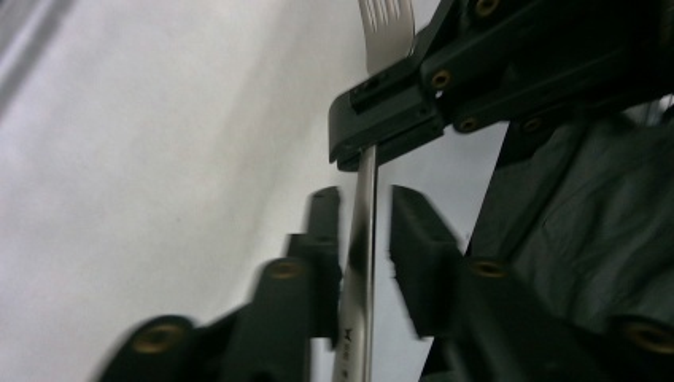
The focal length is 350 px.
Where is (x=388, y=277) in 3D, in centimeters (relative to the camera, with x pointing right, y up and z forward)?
(2.7, -4.6, 18.2)

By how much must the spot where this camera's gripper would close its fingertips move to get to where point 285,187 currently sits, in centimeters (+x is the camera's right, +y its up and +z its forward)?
(-3.6, 1.0, 6.1)

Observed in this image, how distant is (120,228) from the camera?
15.9cm

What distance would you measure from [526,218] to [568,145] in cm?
6.9

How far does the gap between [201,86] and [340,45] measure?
76 mm

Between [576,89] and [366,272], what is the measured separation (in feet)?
0.265

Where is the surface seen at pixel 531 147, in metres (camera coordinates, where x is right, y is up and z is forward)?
(0.145, 0.033, 0.256)

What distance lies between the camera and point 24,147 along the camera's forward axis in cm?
15.4

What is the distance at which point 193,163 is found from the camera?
0.549 feet

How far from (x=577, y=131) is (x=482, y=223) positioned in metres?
0.113

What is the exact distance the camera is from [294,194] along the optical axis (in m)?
0.175

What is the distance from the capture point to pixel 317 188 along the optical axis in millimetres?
178

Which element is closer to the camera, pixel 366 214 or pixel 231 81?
pixel 366 214

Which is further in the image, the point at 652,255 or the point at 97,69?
the point at 652,255

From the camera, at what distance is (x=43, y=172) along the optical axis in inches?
6.09

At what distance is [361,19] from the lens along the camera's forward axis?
190mm

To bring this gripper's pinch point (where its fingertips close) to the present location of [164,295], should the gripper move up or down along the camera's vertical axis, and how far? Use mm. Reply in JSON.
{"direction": "down", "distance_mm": 41}

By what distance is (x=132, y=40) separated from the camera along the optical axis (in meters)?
0.166

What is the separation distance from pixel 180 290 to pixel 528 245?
23.4cm

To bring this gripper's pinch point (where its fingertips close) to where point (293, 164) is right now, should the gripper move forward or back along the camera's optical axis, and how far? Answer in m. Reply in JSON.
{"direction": "forward", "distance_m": 0.063}

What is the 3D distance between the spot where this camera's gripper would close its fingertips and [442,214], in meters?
0.090

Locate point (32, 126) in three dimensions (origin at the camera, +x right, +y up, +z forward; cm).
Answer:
(-13.8, 2.9, 15.5)

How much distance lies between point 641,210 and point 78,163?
348mm

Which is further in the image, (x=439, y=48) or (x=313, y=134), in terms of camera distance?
(x=313, y=134)

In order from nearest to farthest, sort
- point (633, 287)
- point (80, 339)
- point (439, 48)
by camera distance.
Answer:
point (439, 48), point (80, 339), point (633, 287)

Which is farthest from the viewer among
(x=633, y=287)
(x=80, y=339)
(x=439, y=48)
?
(x=633, y=287)

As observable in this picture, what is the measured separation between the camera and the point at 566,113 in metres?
0.103
